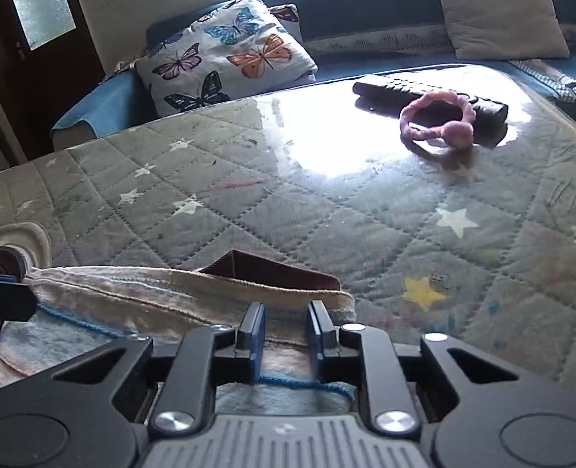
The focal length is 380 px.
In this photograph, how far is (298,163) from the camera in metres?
0.302

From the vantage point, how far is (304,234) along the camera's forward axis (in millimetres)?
236

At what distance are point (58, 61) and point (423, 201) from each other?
2.410 meters

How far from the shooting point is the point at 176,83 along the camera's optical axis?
1.290 metres

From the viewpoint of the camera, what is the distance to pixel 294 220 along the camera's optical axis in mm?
249

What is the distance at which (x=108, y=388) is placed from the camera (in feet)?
0.205

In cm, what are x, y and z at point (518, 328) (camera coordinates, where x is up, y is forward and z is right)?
(-4.6, 15.2, 10.9)

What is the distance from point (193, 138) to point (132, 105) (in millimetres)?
1168

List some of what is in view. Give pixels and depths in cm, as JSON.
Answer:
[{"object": "tabletop", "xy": [336, 214], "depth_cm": 24.3}]

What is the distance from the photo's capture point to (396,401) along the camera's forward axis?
62mm

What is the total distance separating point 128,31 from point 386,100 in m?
1.806

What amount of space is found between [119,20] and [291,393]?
2.045 m

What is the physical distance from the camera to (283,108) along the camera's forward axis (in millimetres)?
396

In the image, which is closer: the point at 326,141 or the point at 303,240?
the point at 303,240

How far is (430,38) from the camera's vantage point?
57.10 inches

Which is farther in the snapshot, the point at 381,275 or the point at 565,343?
the point at 381,275

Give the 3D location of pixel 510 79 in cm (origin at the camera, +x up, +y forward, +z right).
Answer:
(17.6, 35.5, 25.8)

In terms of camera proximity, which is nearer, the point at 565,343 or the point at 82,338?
the point at 565,343
